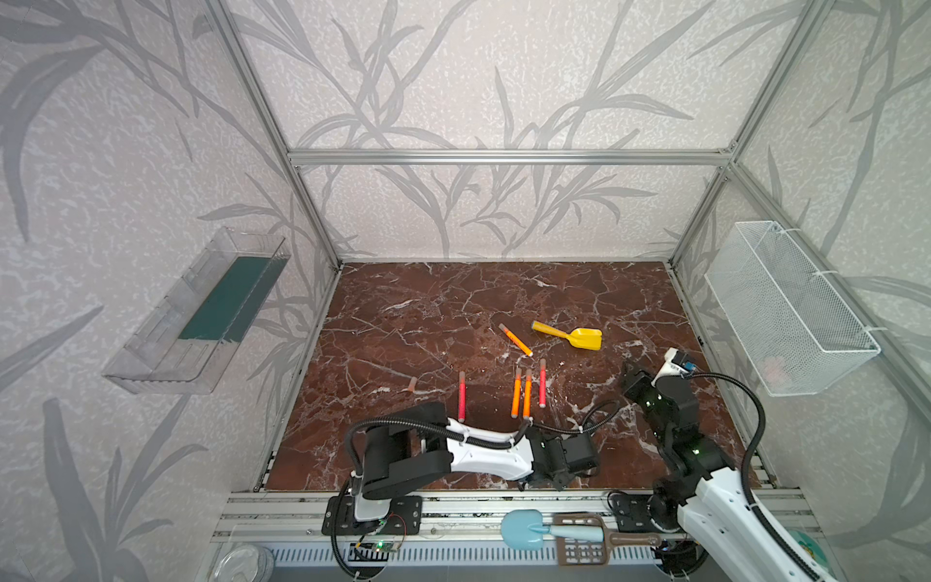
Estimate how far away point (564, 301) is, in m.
1.133
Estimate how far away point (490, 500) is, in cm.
78.6
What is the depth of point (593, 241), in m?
1.230
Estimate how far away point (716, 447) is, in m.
0.595
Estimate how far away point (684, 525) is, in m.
0.633
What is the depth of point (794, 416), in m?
0.801
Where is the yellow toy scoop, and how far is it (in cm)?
(584, 338), 103.5 cm
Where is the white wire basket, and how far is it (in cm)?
(795, 331), 64.6 cm
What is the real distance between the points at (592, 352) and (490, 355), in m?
0.287
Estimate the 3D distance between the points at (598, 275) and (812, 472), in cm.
70.6
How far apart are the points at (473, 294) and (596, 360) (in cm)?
42.2
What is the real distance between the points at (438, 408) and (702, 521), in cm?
50.0
